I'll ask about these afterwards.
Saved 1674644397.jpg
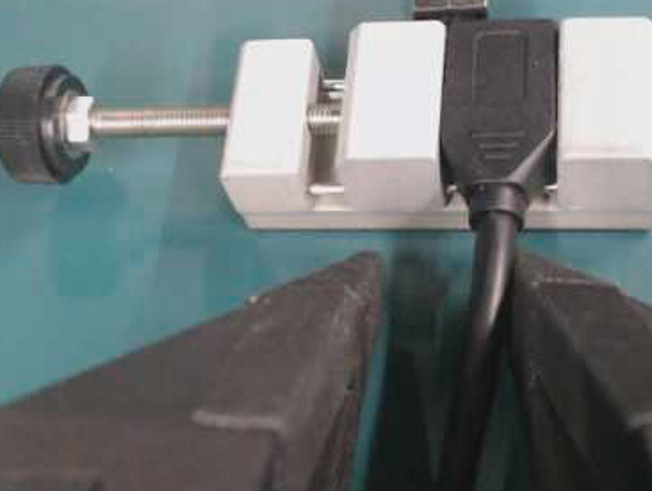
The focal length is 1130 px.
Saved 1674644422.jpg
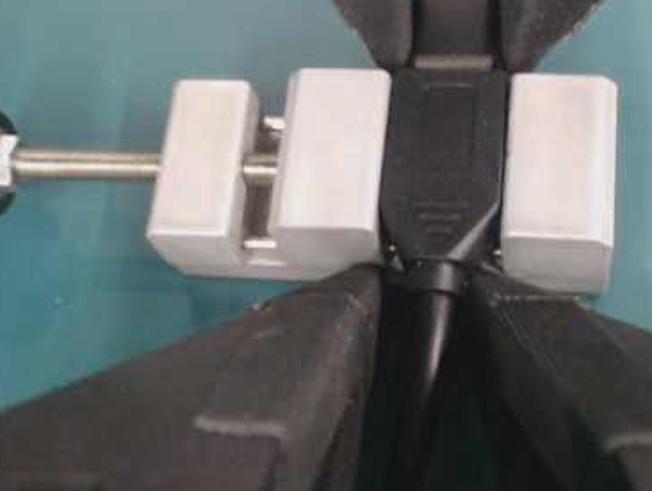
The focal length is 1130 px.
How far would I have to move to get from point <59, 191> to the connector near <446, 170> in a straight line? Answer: Approx. 0.072 m
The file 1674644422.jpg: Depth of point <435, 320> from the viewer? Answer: Approx. 0.166 m
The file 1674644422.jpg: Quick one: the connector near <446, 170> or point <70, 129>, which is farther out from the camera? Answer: Point <70, 129>
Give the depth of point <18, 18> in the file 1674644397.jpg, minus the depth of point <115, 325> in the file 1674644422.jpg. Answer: 0.041 m
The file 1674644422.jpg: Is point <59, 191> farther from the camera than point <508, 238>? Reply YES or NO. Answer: YES
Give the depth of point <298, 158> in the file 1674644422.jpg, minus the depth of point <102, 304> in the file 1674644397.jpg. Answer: -0.029 m
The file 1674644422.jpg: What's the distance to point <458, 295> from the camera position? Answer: Approx. 0.166 m
